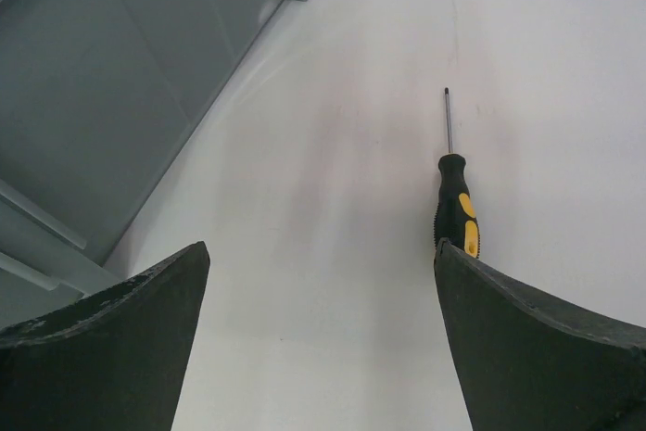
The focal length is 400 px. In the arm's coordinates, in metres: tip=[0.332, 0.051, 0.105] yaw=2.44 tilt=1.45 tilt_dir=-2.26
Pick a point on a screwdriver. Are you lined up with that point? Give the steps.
Screwdriver: pixel (457, 204)
Spot straight below the gripper: (338, 324)
Gap right in the image ≈ 0.074 m
Gap up in the image ≈ 0.064 m
Image right, in the arm's axes = (cos(yaw), sin(yaw)) = (cos(2.44), sin(2.44)) = (-0.764, 0.645)
Image up, in the arm's axes = (-sin(yaw), cos(yaw)) = (-0.645, -0.764)
Move = gap right × image right + gap up × image up = 0.074 × (-0.764, 0.645) + 0.064 × (-0.645, -0.764) = (-0.098, -0.001) m
Goal = tip + move = (0.332, 0.051) + (-0.098, -0.001) = (0.234, 0.050) m
Distance to move = √((-0.098)² + (-0.001)²) = 0.098 m
Lined up (within 0.02 m)? 0.098 ≥ 0.02, so no
